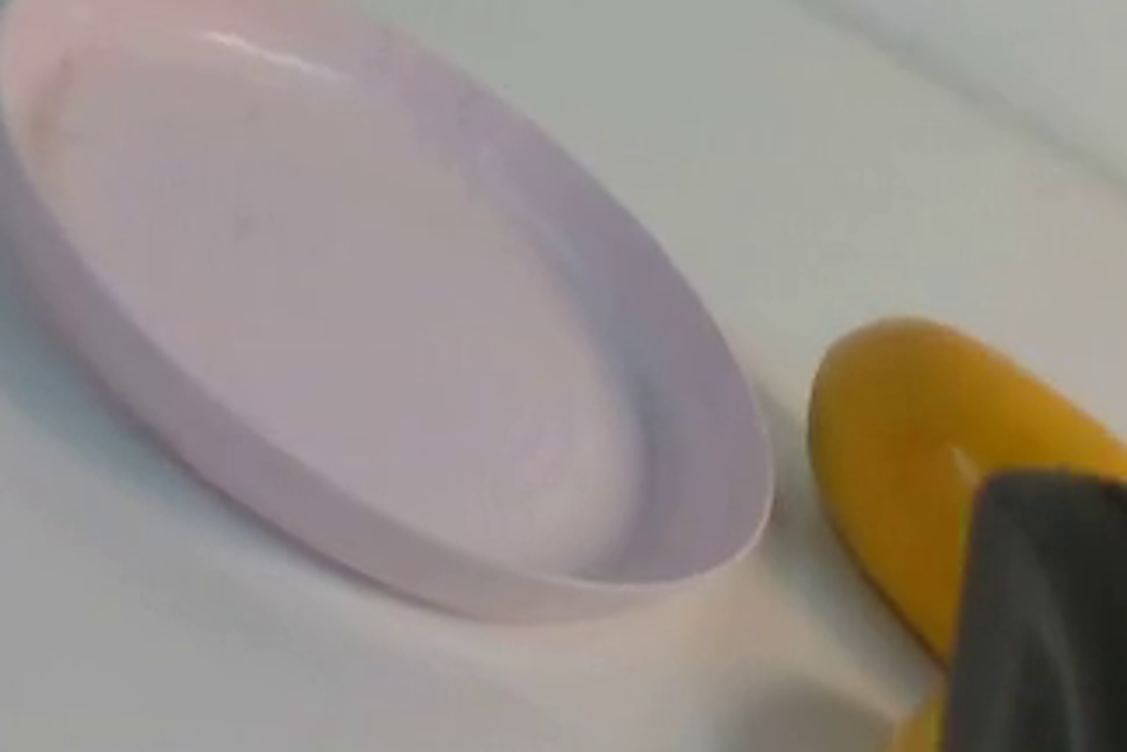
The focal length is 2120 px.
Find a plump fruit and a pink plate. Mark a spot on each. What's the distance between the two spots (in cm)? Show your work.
Plump fruit: pixel (922, 414), depth ≈ 45.1 cm
Pink plate: pixel (330, 267), depth ≈ 44.6 cm
Offset in the image plane ≈ 12.9 cm
Depth offset = 45.1 − 44.6 = 0.5 cm
Distance = √(offset in the image plane² + depth offset²) = √(12.9² + 0.5²) = 12.9 cm
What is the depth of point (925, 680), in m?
0.46
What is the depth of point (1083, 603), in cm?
9.4
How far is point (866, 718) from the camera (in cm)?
43.1
